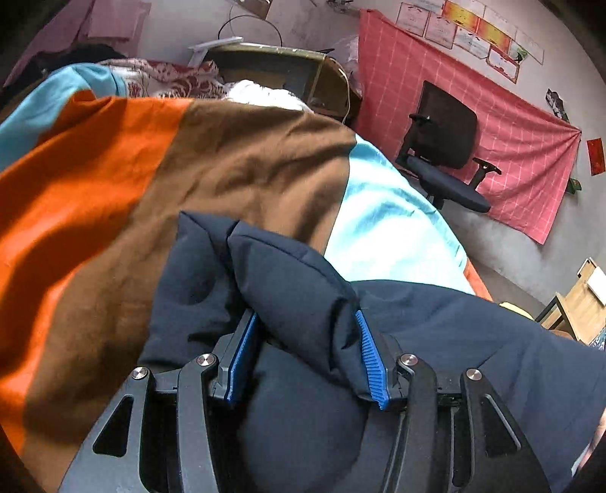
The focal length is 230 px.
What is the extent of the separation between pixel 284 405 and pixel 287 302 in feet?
0.15

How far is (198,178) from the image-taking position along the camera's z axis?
16.1 cm

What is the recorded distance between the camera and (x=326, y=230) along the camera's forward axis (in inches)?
6.79

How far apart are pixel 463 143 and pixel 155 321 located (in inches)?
60.57

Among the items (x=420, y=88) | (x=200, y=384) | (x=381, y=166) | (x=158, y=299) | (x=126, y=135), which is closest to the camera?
(x=200, y=384)

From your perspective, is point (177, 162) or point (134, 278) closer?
point (134, 278)

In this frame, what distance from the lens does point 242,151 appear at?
175 millimetres

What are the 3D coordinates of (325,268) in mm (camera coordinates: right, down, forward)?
(10, 6, 108)

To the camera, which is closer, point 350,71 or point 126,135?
point 126,135

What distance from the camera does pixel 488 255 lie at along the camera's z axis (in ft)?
4.64

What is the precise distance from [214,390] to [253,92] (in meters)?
0.46

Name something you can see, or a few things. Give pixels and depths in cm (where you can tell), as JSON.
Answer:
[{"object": "dark navy padded jacket", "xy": [436, 326], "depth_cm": 12.4}, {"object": "red checked wall cloth", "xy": [511, 125]}]

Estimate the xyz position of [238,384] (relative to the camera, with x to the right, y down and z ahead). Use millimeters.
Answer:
(-24, 47, 73)

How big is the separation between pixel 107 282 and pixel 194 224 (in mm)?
65

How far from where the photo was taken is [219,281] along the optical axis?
0.11 metres

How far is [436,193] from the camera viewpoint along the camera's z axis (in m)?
1.01

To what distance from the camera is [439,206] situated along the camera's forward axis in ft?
3.47

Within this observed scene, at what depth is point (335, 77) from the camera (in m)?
0.49
